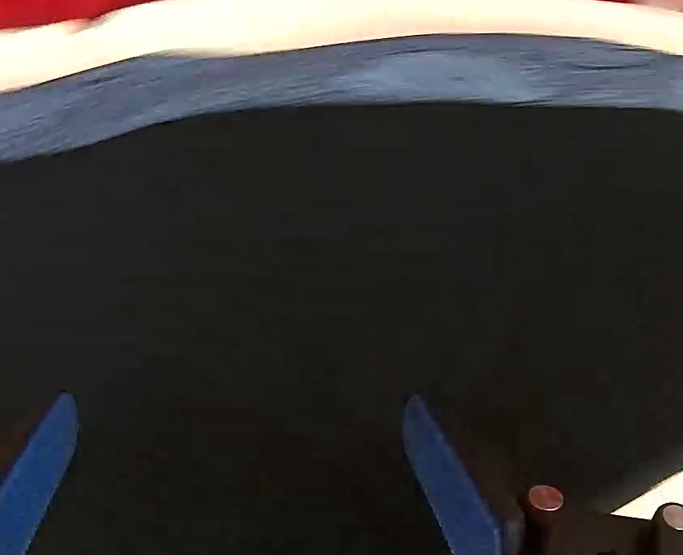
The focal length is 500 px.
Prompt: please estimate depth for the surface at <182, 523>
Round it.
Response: 13 cm

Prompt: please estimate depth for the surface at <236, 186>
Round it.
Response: 17 cm

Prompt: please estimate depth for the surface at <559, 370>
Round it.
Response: 16 cm

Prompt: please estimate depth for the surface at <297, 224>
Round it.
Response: 17 cm

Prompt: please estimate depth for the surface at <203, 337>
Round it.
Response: 16 cm

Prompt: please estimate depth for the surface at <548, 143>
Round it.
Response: 18 cm

